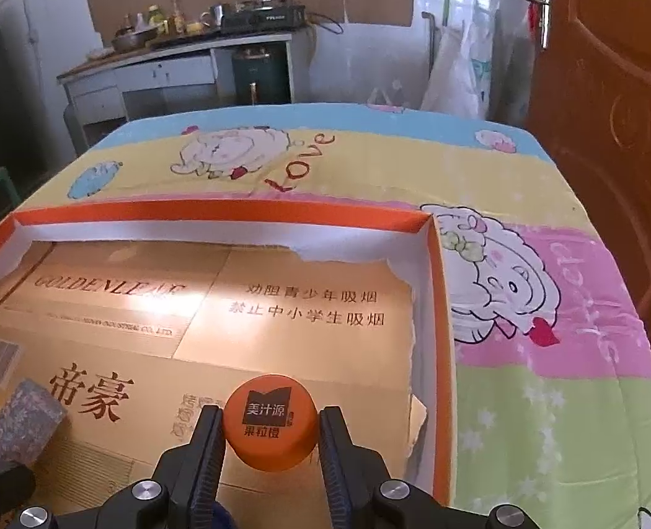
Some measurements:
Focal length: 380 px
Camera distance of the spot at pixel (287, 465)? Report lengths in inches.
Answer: 4.0 inches.
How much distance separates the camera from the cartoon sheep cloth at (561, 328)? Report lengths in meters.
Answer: Maybe 0.178 meters.
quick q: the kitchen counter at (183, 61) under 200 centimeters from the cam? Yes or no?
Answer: yes
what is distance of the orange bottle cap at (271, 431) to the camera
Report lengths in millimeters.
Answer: Looks like 103 millimeters.
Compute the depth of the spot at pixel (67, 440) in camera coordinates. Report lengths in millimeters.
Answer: That's 123 millimeters.
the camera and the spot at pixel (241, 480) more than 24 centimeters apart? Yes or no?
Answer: no
